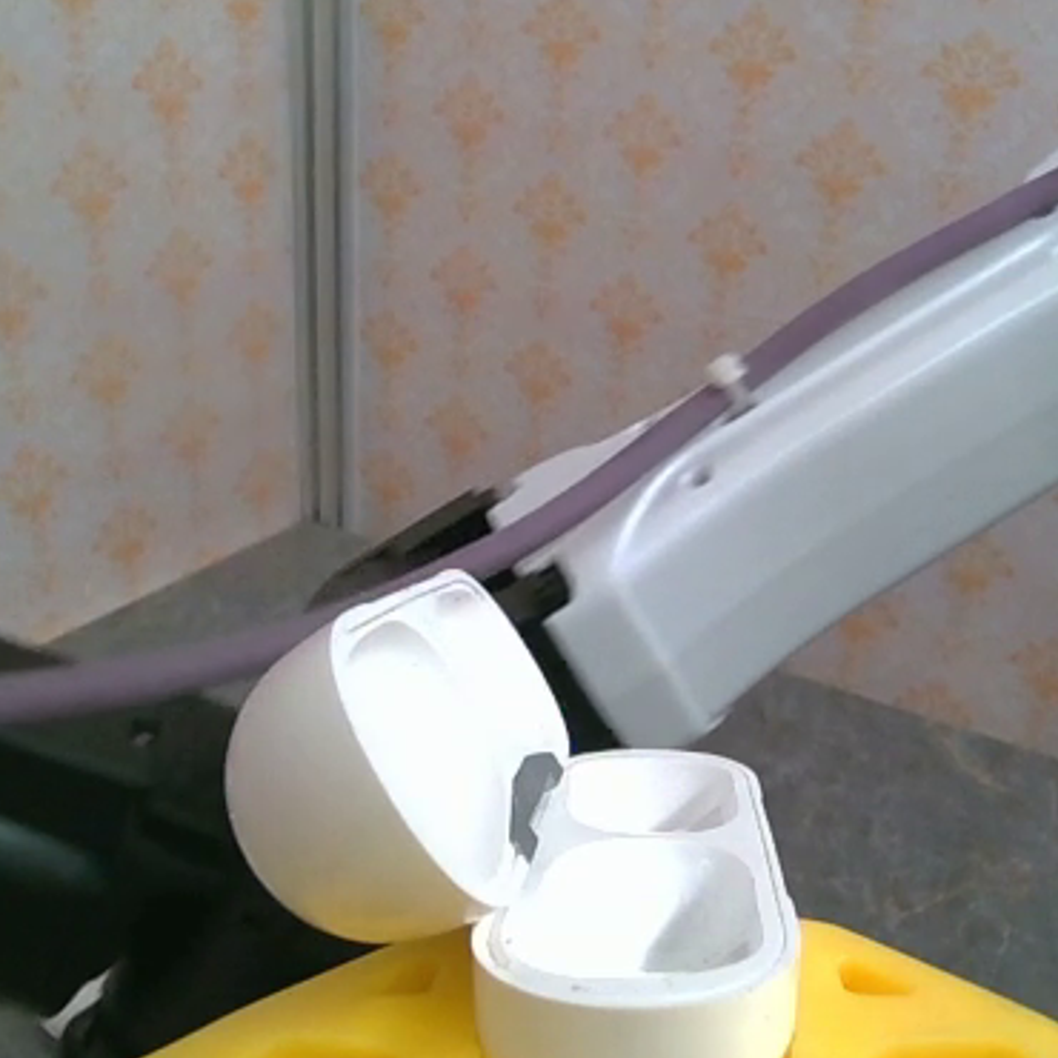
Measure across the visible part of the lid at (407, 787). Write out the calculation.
True size ~ 2.1 cm
Opposite edges: (312, 638), (484, 908)
Apparent size = sqrt((484 - 312)**2 + (908 - 638)**2) = 320 px
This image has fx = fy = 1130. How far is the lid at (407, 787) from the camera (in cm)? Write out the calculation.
Distance from the camera = focal length * true size / apparent size = 1130 * 2.1 / 320 = 7.4 cm
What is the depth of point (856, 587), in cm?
24.4
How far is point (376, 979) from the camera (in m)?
0.078
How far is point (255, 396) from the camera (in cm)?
91.3
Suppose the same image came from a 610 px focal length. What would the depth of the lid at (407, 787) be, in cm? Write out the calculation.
Distance from the camera = focal length * true size / apparent size = 610 * 2.1 / 320 = 4.0 cm
